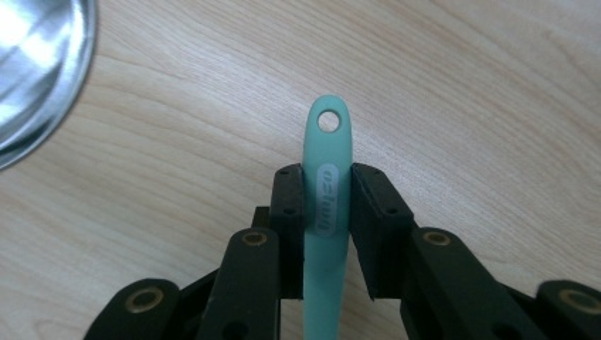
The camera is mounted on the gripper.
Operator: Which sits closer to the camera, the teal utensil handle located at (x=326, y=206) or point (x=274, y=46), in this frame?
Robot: the teal utensil handle located at (x=326, y=206)
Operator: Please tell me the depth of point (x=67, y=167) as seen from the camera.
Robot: approximately 14.1cm
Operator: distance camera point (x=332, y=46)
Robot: approximately 13.8cm
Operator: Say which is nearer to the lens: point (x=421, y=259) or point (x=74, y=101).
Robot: point (x=421, y=259)
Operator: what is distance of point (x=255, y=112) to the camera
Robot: approximately 13.9cm
